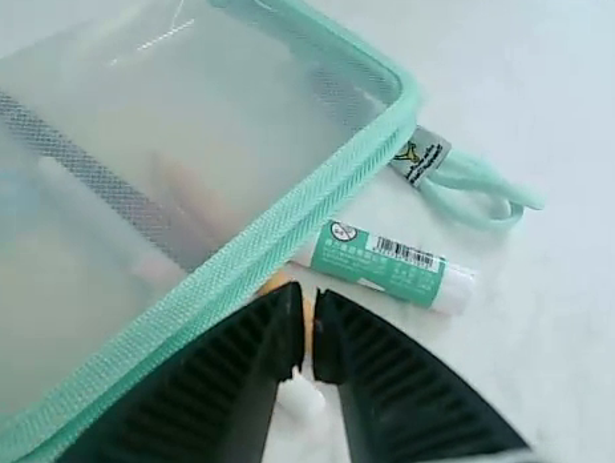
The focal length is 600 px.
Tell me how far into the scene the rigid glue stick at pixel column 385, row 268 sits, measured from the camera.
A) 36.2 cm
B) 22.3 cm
B
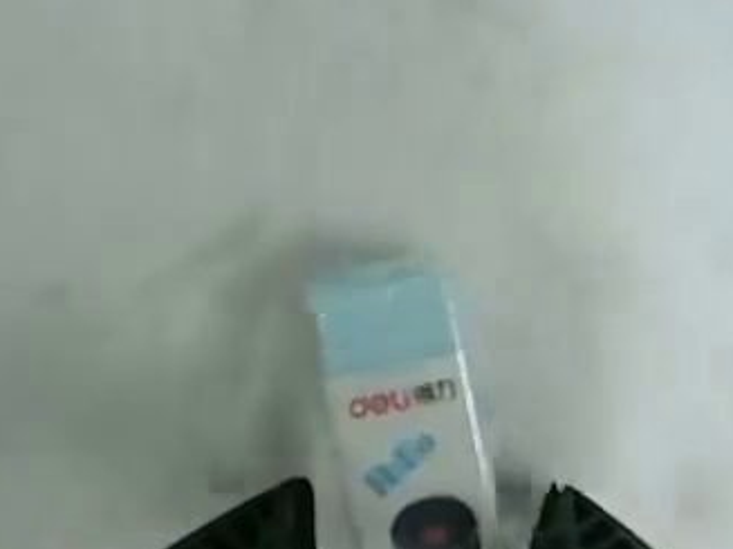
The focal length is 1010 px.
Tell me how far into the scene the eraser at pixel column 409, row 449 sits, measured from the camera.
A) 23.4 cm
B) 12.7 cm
B
